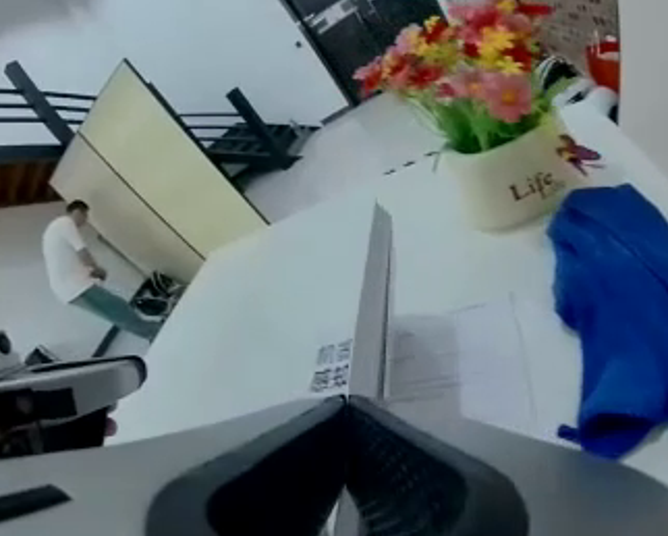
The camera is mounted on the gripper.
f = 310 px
1. Where in the image can you see a flower pot? Answer in JSON.
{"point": [507, 173]}
2. What is the direct line distance between the spot at pixel (478, 65) and the spot at pixel (179, 323), in metres? Answer in JSON.
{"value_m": 0.631}
